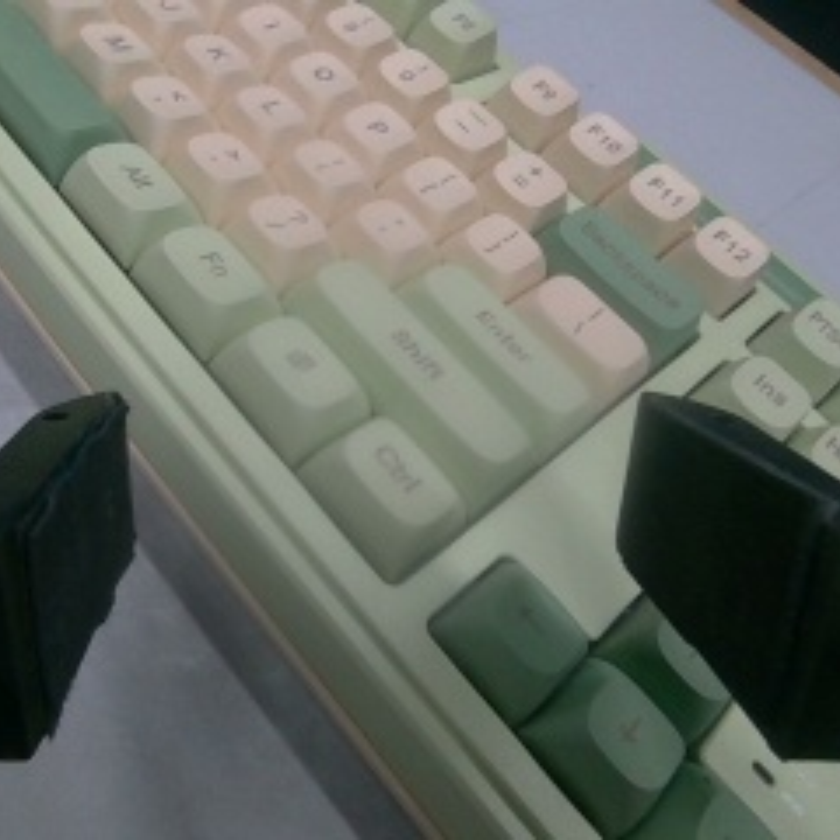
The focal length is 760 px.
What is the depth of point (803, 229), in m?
0.265
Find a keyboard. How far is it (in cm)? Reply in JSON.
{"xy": [330, 236], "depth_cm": 14.3}
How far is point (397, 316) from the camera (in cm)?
13.4
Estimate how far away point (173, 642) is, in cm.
12.1
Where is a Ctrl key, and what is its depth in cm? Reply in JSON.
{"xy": [372, 477], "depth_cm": 11.5}
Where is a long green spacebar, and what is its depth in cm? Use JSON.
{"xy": [54, 113], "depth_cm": 14.0}
